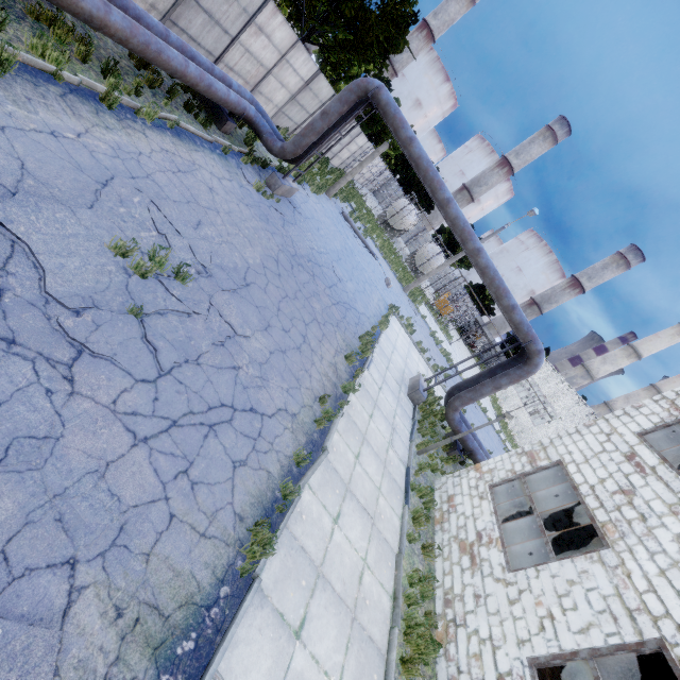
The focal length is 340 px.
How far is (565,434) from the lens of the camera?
33.2 ft

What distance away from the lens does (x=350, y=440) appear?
28.0 ft

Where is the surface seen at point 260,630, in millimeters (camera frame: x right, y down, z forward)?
(-991, 3639, 4258)

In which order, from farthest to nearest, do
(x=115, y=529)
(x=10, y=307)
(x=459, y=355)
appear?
(x=459, y=355) > (x=10, y=307) > (x=115, y=529)

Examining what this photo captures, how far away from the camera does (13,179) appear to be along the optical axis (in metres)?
4.68

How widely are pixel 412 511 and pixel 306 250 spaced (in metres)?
9.64

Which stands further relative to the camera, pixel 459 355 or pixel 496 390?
pixel 459 355

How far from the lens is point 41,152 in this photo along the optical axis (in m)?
5.30

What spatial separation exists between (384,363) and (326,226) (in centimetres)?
825

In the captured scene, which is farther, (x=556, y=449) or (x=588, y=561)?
(x=556, y=449)

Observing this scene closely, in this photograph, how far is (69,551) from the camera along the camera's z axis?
3211 mm

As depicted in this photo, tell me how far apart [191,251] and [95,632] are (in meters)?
6.13

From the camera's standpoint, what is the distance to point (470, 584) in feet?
25.6

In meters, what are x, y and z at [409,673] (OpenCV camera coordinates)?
(1.19, 5.69, 5.80)

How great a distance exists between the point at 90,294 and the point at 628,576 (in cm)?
1011

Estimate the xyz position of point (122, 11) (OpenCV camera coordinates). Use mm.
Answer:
(-4978, -7533, 7789)

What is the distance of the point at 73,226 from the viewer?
5016mm

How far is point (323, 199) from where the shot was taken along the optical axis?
810 inches

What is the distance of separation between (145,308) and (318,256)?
9.40 m

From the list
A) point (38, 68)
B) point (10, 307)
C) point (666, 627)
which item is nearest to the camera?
point (10, 307)

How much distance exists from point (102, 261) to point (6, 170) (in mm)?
1571

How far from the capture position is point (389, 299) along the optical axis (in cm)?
2150

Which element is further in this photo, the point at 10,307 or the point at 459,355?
the point at 459,355
